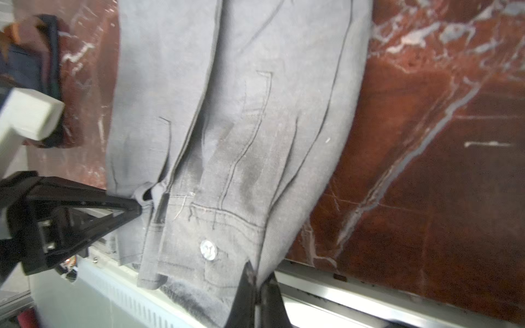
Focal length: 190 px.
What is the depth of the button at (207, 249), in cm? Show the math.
Real span ≈ 1.3 cm
Edges: (202, 241), (214, 259)
Span in the image = √((214 − 202)² + (259 − 241)²) = 22 px
Depth = focal length × real span / span in the image = 190 × 1.3 / 22 = 11.2 cm
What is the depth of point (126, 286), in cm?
26.3
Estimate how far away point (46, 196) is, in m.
0.146
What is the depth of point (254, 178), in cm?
11.8
